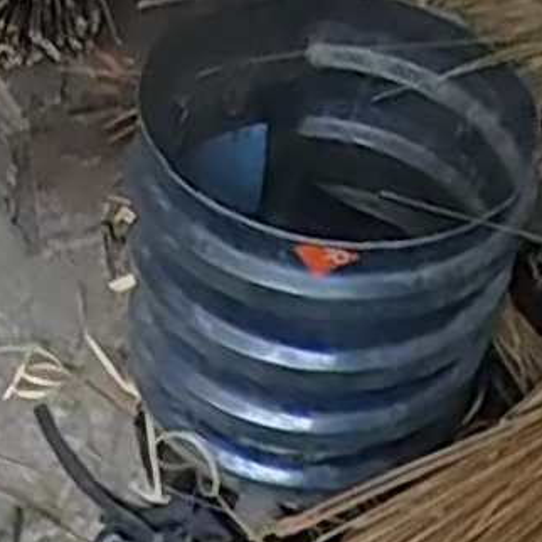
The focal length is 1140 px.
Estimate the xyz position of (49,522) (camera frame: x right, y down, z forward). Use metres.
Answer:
(-0.160, 0.182, 0.816)

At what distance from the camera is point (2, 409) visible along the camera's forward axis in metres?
0.88

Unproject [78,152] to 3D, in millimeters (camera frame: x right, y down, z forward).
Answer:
(-152, -93, 920)

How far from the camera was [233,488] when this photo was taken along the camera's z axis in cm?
80.2

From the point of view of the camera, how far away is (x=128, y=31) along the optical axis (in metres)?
0.88

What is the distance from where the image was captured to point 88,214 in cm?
96.8

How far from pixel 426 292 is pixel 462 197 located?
197 millimetres

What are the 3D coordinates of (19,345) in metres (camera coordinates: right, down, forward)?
(-0.202, 0.061, 0.920)

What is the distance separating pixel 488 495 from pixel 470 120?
260mm

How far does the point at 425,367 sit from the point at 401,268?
0.355ft

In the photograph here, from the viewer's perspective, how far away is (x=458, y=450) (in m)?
0.72

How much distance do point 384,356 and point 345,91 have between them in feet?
0.75

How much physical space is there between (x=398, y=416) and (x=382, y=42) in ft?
0.84

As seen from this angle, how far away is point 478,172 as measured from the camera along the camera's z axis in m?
0.81

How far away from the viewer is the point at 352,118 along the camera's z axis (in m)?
0.85

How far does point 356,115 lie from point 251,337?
0.776 feet

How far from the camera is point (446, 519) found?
700mm

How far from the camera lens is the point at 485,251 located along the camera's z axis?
665 mm
